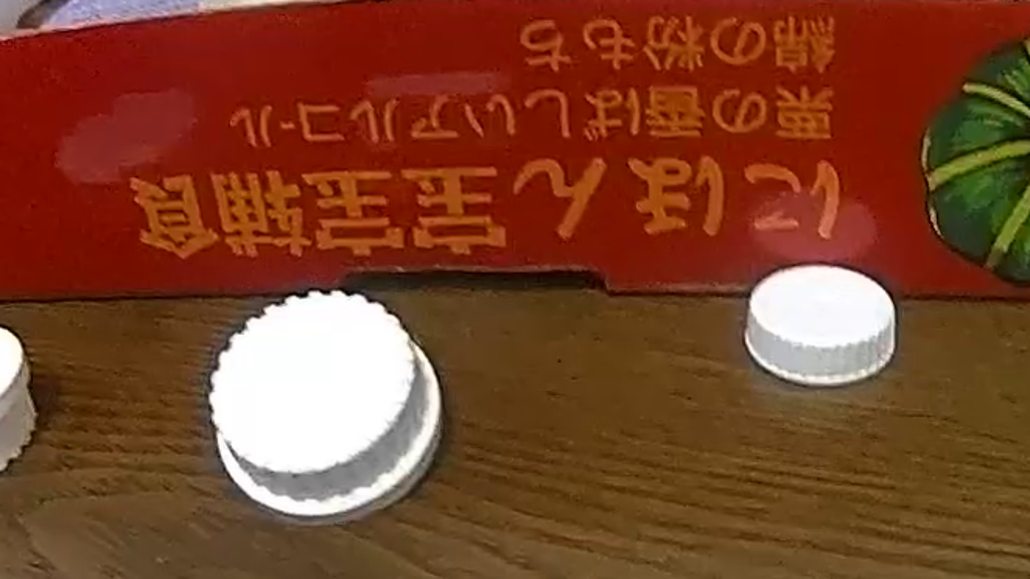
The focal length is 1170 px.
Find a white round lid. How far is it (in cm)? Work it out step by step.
Location: (820, 329)
Edges: (746, 325), (895, 325)
Span in pixels = 895 − 746 = 149 px
Physical span ≈ 2.9 cm
Distance from the camera = focal length × physical span / span in pixels = 1170 × 2.9 / 149 = 22.8 cm
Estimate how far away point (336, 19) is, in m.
0.206
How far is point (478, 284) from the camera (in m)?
0.252
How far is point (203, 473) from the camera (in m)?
0.205
